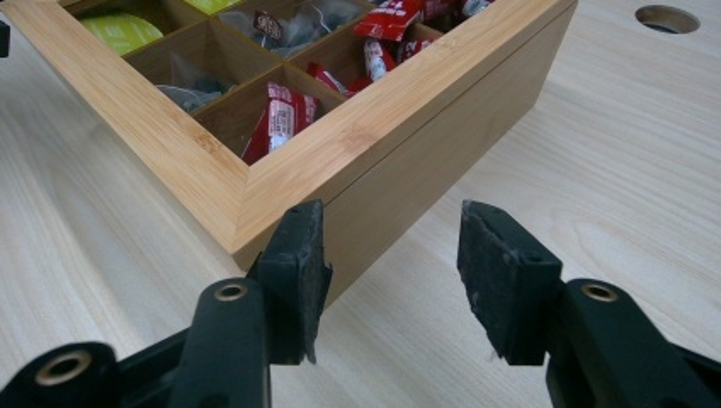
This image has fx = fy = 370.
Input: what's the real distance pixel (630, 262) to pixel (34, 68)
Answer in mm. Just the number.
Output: 467
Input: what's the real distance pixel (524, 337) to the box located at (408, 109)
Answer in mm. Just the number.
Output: 91
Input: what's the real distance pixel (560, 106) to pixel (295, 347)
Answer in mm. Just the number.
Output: 266
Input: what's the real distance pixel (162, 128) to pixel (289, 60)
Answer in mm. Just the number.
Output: 74
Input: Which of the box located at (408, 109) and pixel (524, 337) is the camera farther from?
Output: box located at (408, 109)
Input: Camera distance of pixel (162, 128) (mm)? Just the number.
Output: 136
